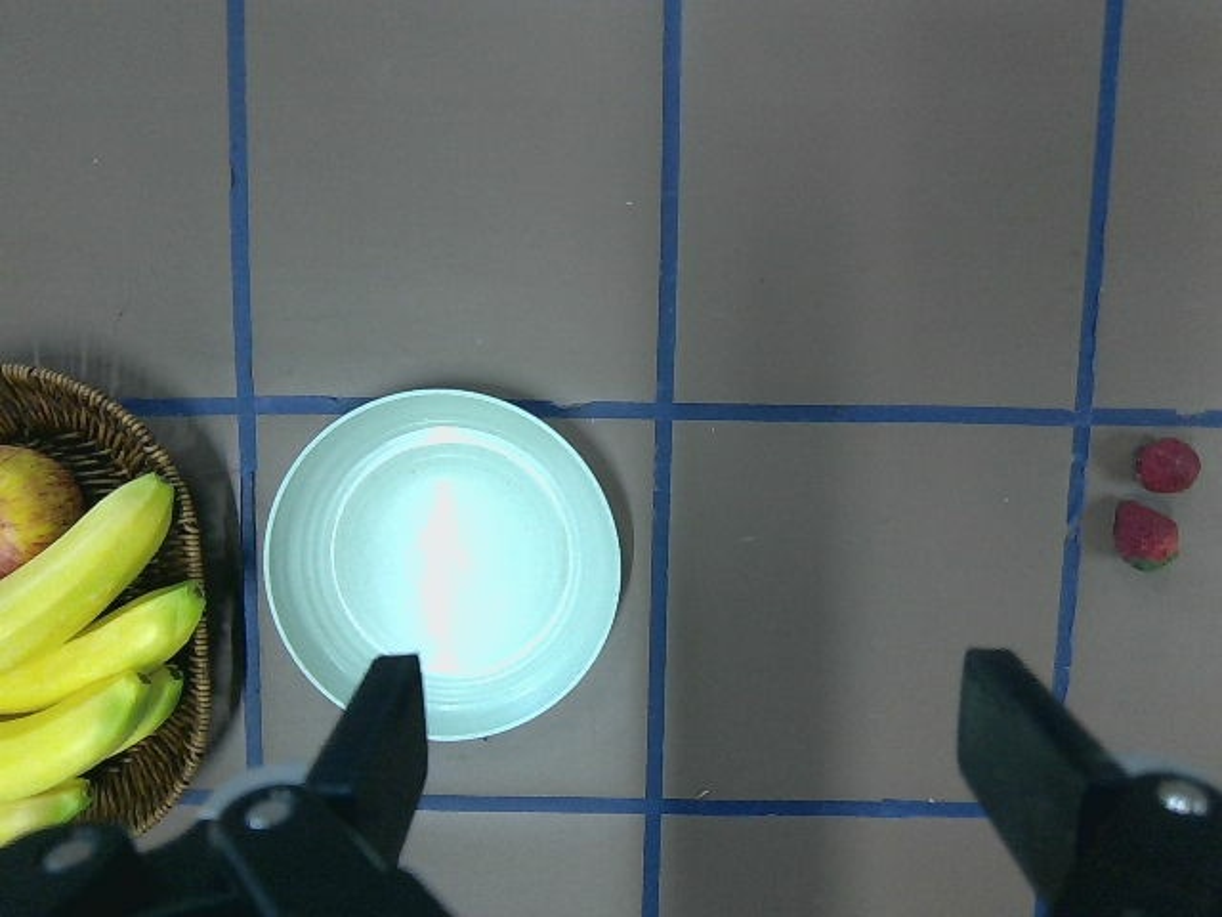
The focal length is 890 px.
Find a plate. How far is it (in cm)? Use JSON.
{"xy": [443, 530], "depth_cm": 51.3}
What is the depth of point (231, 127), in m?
0.494
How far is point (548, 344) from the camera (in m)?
0.507
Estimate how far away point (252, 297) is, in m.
0.504
